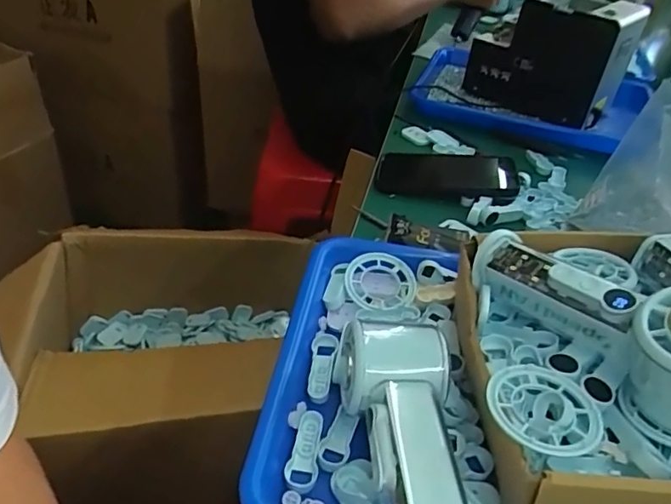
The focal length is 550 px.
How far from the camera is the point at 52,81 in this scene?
1.370 m

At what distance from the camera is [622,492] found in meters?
0.244

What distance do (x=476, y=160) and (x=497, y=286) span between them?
0.296 meters

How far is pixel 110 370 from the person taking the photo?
67.1 centimetres

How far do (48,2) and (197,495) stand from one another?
3.929 ft

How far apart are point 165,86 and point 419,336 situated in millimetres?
1192

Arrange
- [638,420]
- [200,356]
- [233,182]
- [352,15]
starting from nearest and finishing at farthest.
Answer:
1. [638,420]
2. [200,356]
3. [352,15]
4. [233,182]

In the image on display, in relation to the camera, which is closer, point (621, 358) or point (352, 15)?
point (621, 358)

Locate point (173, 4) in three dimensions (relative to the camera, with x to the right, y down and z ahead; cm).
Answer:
(-35.7, -54.6, 120.9)

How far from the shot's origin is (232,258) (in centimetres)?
85.8

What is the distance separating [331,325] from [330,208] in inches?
22.18

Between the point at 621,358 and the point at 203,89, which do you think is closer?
the point at 621,358

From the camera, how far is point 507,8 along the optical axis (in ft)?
3.503

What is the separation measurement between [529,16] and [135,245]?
603mm

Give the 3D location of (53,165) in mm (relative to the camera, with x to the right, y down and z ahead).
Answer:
(-627, -192, 1216)

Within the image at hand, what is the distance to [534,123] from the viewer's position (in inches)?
25.96

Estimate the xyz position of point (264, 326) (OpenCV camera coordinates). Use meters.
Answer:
(-0.121, 0.126, 0.928)

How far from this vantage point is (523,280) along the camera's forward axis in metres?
0.329

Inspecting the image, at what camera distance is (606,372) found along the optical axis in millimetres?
308

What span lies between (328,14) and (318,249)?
1.754 ft

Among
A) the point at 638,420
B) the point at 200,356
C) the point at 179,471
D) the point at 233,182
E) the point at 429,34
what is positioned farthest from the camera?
the point at 233,182

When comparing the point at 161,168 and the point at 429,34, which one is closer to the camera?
the point at 429,34

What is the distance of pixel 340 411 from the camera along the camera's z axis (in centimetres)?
35.2
